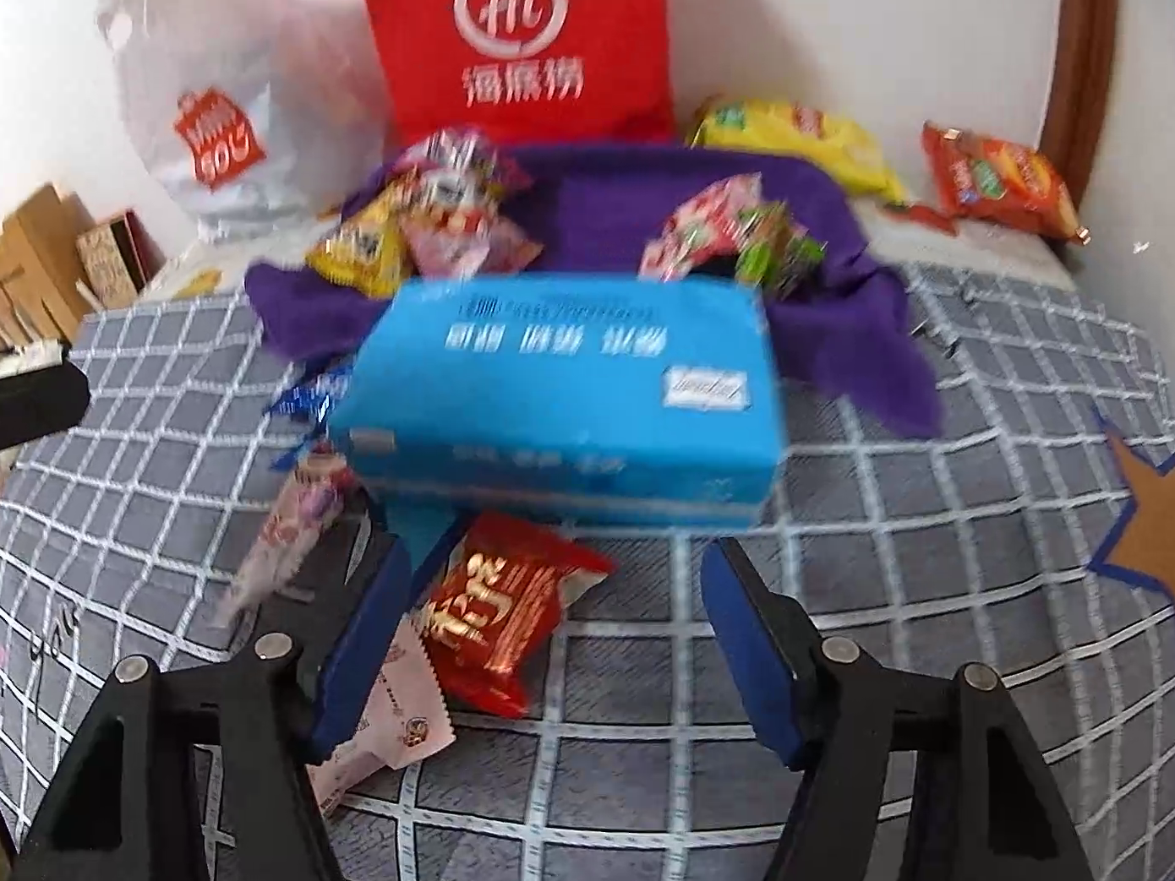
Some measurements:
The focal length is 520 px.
Tell me whether the purple cloth @ (598, 203) has to head closer to the camera or farther from the camera to reach the blue tissue pack.
Answer: closer
Check this for me: is the blue tissue pack wider than 5 inches? Yes or no?
Answer: no
If the robot picked up the red snack packet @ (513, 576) and carried it to the purple cloth @ (598, 203), would that object end up farther from the camera or closer to it than where it started?
Answer: farther
